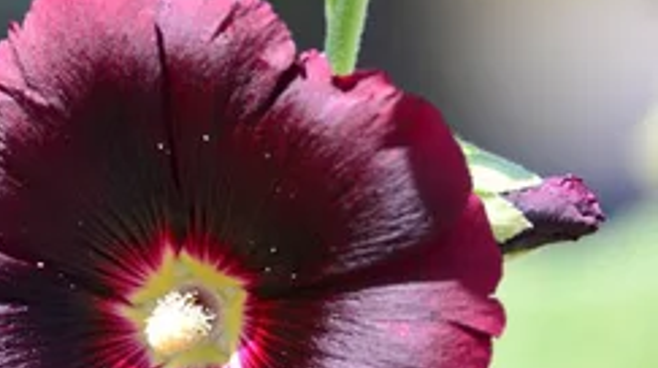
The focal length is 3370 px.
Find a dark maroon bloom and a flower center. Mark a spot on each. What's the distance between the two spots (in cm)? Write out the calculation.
Dark maroon bloom: at (171, 315), depth ~ 48.4 cm
Flower center: at (188, 315), depth ~ 48.5 cm
Gap in the image plane ~ 0.2 cm
Depth gap = 48.5 - 48.4 = 0.1 cm
Total distance = sqrt(gap in the image plane**2 + depth gap**2) = sqrt(0.2**2 + 0.1**2) = 0.2 cm
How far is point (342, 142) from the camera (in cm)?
45.8
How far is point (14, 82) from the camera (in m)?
0.46
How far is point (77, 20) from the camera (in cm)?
46.3
